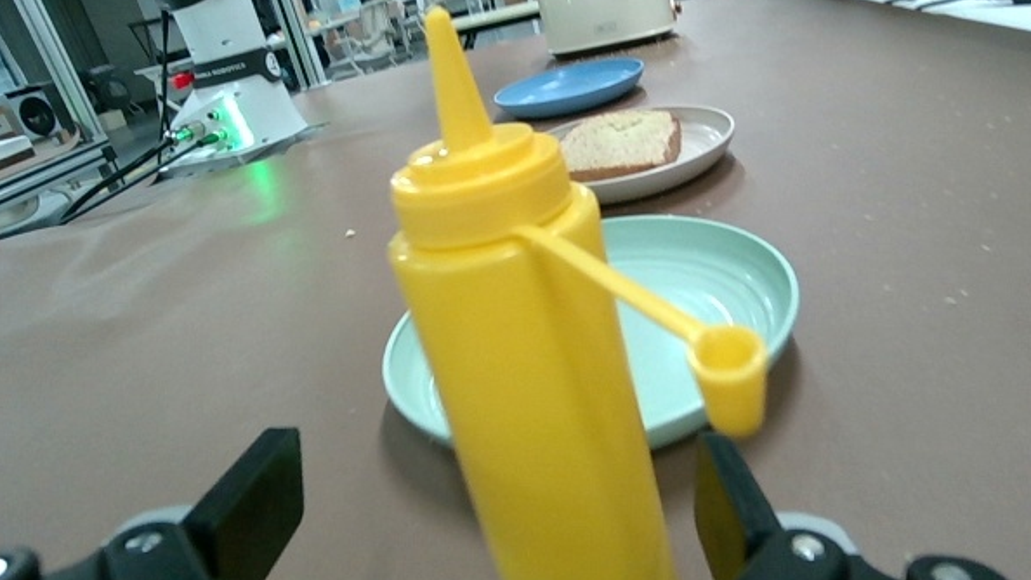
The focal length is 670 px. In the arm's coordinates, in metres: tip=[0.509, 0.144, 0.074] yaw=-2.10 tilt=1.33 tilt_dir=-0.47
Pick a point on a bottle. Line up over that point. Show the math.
Bottle: at (519, 337)
Going straight down, the gripper lands at: (505, 447)
Offset right in the picture ≈ 0.016 m
Offset up in the picture ≈ -0.025 m (measured in the arm's xy plane; from this camera angle, the point appears above the landing spot)
Picture right, in the arm's axes = (cos(yaw), sin(yaw)) = (cos(-2.10), sin(-2.10)) = (-0.505, -0.863)
Picture up, in the arm's axes = (-sin(yaw), cos(yaw)) = (0.863, -0.505)
Move = offset right · picture right + offset up · picture up = 0.016 · (-0.505, -0.863) + (-0.025) · (0.863, -0.505) = (-0.030, -0.001) m
New position = tip + move = (0.509, 0.144) + (-0.030, -0.001) = (0.479, 0.143) m
Distance to move = √((-0.030)² + (-0.001)²) = 0.030 m
Lined up before the move (within 0.02 m)? 0.030 ≥ 0.02, so no
